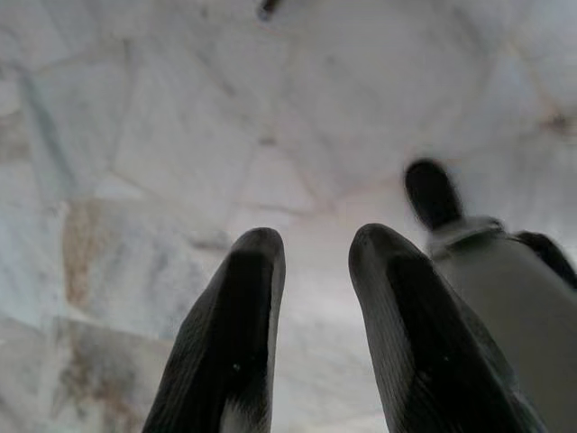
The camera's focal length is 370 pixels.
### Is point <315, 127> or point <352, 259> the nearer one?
Point <352, 259>

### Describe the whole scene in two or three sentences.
The camera looks down at a pale, marble-like floor made of irregular pieces, with some brownish stains on the left. Two dark gripper fingers reach in from the bottom of the view. On the right is a greyish object with a rounded black tip, and a small dark item is partly visible at the top edge.

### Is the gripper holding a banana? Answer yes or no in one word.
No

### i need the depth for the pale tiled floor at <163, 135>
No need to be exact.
Around 817 millimetres

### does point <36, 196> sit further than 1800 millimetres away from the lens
Nope

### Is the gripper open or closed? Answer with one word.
Open

